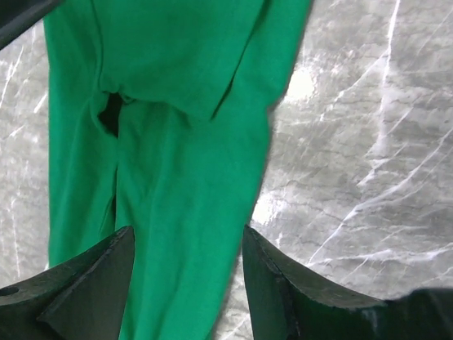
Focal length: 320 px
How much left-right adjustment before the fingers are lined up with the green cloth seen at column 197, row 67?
0.4 cm right
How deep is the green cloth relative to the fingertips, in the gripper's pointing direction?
12.1 cm
